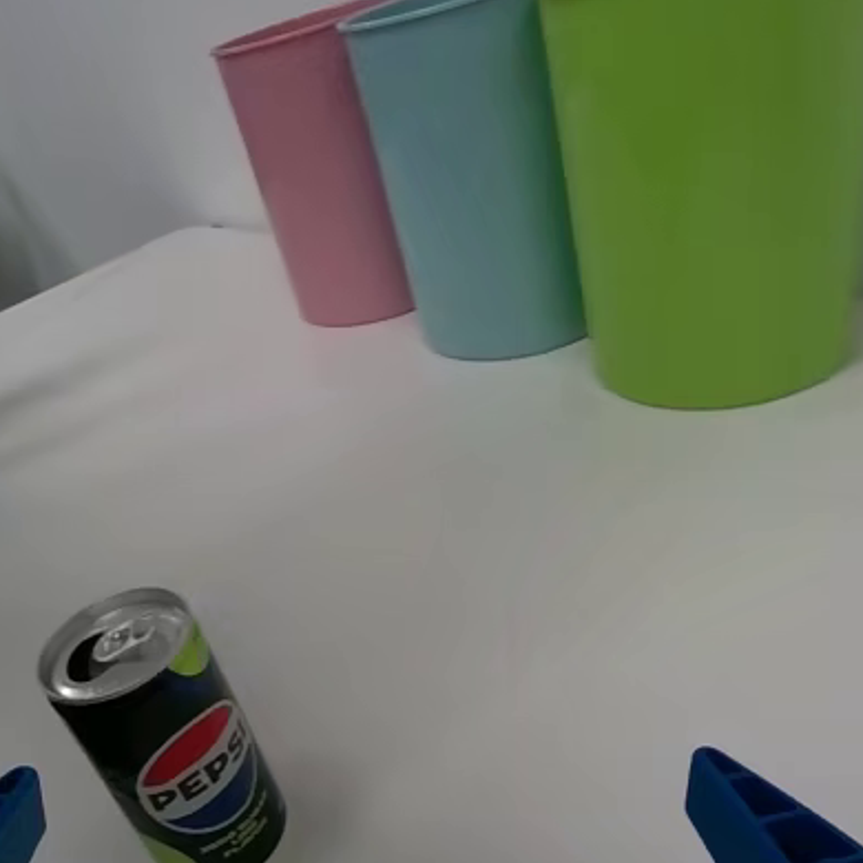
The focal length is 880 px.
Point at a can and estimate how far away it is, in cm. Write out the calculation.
Position in the image: (167, 737)
Edge pixels: (100, 777), (240, 705)
Span in the image = √((240 - 100)² + (777 - 705)²) = 157 px
Real span ≈ 5.0 cm
Depth = focal length × real span / span in the image = 880 × 5.0 / 157 = 28.0 cm
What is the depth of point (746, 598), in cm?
36.2
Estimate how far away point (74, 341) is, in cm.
89.5
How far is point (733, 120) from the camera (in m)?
0.40
